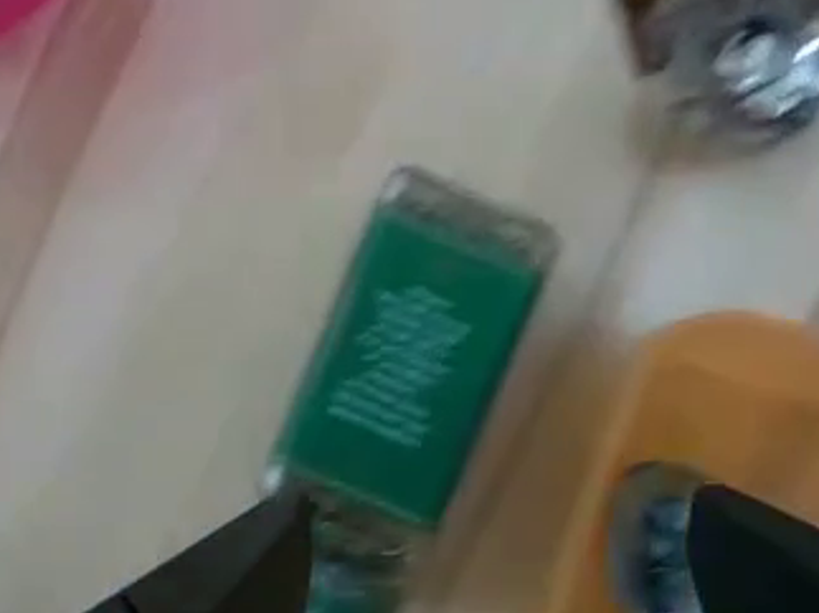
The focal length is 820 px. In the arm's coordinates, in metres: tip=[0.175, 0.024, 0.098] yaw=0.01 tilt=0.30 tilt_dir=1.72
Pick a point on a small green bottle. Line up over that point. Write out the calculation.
Small green bottle: pixel (409, 383)
Spot straight below the gripper: (489, 446)
Gap right in the picture ~ -0.018 m
Gap up in the picture ~ 0.014 m
Picture right, in the arm's axes = (cos(yaw), sin(yaw)) = (cos(0.01), sin(0.01)) = (1.000, 0.010)
Picture up, in the arm's axes = (-sin(yaw), cos(yaw)) = (-0.010, 1.000)
Move = gap right * picture right + gap up * picture up = -0.018 * (1.000, 0.010) + 0.014 * (-0.010, 1.000) = (-0.018, 0.014) m
Target = tip + move = (0.175, 0.024) + (-0.018, 0.014) = (0.157, 0.038) m
Length of the move = sqrt((-0.018)**2 + 0.014**2) = 0.023 m
Already lined up (within 0.02 m)? 0.023 >= 0.02, so no
